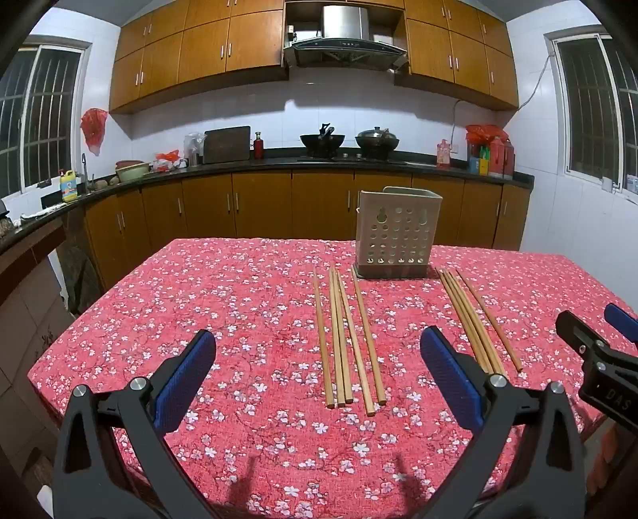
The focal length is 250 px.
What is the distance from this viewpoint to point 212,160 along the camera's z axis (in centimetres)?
179.7

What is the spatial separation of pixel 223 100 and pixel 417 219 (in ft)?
6.77

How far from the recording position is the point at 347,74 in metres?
1.60

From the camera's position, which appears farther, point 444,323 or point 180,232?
point 180,232

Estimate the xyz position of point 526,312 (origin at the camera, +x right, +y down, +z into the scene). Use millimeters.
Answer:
(338, 87, 287)

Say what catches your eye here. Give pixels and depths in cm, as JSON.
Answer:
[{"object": "black counter", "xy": [239, 165], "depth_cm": 145.4}, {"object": "table", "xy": [199, 300], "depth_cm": 33.1}, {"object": "beige perforated utensil holder", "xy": [394, 233], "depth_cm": 37.0}]

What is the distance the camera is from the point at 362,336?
27.6 cm

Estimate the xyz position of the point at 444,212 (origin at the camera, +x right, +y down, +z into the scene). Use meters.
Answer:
(0.859, -0.318, 1.510)

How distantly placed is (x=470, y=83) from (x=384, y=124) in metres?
0.86

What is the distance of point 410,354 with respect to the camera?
0.801 ft

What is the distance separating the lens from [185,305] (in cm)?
31.6

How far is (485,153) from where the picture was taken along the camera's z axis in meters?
1.65

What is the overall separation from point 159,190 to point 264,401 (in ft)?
5.65

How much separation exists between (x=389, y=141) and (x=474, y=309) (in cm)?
152.1

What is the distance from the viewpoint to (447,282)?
1.250 ft

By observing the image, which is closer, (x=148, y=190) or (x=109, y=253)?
(x=109, y=253)

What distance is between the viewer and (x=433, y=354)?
94mm

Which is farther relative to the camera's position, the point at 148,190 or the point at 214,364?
the point at 148,190
